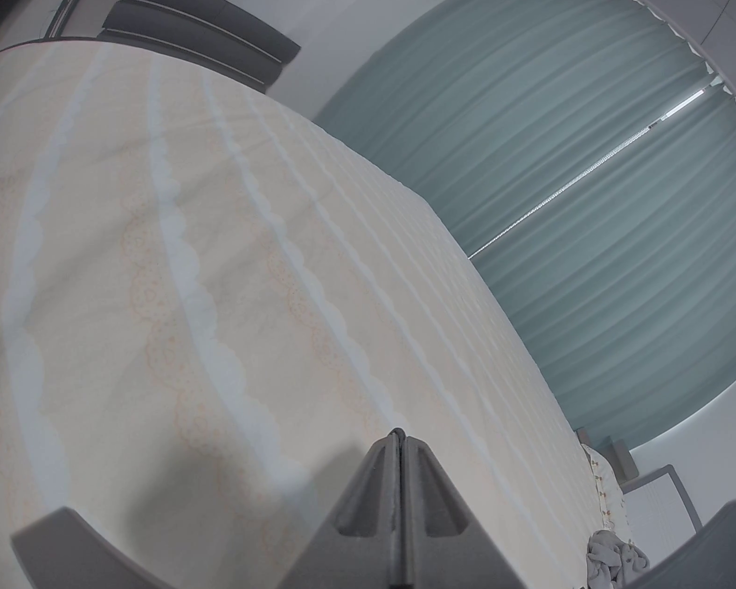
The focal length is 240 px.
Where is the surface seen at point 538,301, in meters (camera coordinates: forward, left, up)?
(1.120, -0.922, -0.020)

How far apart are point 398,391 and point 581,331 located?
141.9 centimetres

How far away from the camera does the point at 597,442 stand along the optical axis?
945 mm

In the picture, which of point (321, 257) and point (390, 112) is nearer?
point (321, 257)

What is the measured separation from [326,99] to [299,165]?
77.97 inches

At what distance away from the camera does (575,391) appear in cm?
102.7

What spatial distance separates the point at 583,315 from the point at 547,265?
343 mm

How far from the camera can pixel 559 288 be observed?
3.457ft

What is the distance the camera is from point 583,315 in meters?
0.99

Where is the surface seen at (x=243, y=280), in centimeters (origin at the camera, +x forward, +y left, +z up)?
(12.5, 6.8, 0.8)

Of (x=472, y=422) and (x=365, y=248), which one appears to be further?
(x=365, y=248)

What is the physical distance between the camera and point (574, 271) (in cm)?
100.2

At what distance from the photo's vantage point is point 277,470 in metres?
0.08

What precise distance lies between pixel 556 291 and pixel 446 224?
0.73m

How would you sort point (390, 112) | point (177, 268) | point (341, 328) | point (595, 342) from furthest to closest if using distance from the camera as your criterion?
point (390, 112) > point (595, 342) > point (341, 328) > point (177, 268)

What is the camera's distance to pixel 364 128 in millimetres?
1538

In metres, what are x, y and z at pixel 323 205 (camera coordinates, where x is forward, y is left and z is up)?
(0.252, 0.048, 0.094)

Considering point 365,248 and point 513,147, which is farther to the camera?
point 513,147

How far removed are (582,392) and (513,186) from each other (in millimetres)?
1263

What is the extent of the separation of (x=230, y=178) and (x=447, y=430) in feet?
0.85

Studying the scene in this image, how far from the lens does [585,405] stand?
3.260 ft

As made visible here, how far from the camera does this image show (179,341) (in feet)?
0.28

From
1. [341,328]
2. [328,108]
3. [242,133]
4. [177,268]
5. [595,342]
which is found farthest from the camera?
[328,108]
